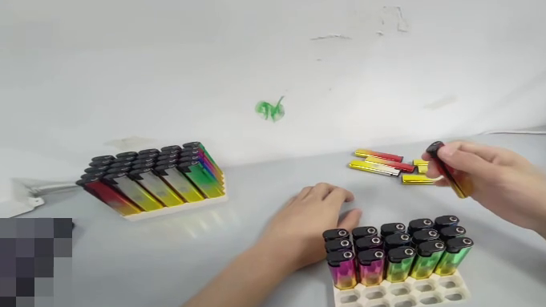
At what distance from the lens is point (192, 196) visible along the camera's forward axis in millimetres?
363

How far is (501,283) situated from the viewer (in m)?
0.157

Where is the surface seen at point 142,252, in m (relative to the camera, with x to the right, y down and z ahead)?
(-0.140, 0.149, 0.325)

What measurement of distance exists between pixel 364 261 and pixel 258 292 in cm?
9.7

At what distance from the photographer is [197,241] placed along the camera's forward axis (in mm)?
345

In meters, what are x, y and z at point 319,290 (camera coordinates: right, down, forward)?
(0.037, 0.166, 0.210)

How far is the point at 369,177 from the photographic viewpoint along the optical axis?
0.359 metres

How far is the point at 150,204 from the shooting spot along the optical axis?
366 millimetres

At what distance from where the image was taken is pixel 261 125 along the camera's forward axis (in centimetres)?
42.5

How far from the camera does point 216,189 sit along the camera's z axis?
0.363 metres

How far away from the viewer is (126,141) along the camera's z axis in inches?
17.41

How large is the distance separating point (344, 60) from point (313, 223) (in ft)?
0.919

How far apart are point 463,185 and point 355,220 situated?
0.127 m

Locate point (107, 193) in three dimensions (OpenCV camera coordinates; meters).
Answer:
(-0.169, 0.064, 0.348)

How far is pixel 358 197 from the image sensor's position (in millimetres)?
330
